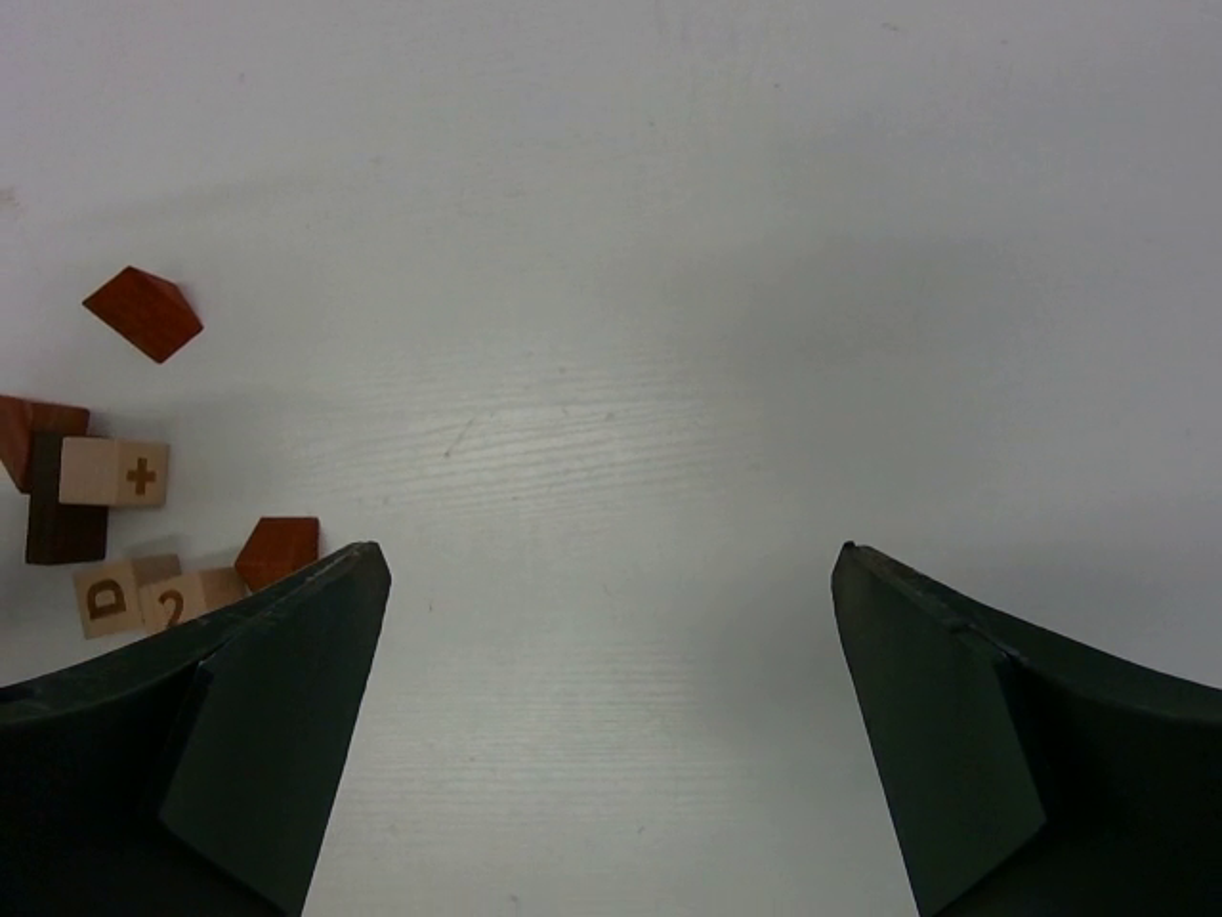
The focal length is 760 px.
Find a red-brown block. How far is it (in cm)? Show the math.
Position in the image: (138, 304)
Opposite edges: (126, 336), (169, 281)
Span in the image = sqrt((169 - 126)**2 + (336 - 281)**2) = 70 px
Physical span ~ 3.3 cm
Depth = focal length * physical span / span in the image = 760 * 3.3 / 70 = 35.8 cm
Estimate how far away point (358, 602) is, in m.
0.134
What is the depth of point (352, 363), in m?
0.345
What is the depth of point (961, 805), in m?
0.094
